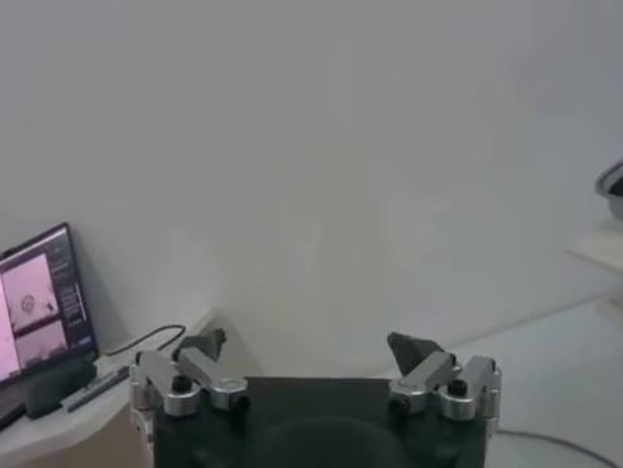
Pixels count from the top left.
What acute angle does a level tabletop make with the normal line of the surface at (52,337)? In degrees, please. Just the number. 17
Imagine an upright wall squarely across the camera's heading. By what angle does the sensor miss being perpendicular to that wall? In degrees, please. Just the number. 86
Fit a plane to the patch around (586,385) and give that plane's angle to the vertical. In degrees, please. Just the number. 90
